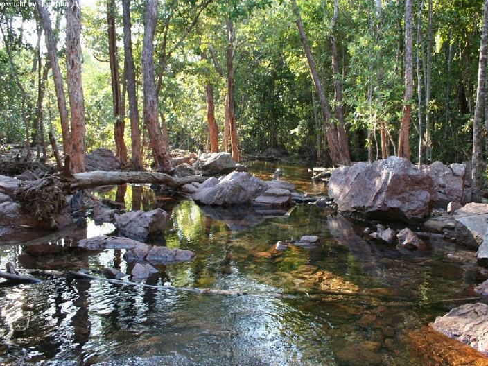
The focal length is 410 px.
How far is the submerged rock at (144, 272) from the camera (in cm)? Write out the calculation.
Endpoints: (131, 270), (158, 272)
Physical size ≈ 38.9 cm
Apparent size = √((158 − 131)² + (272 − 270)²) = 27 px
Distance from the camera = focal length × physical size ÷ apparent size = 410 × 38.9 ÷ 27 = 590.7 cm
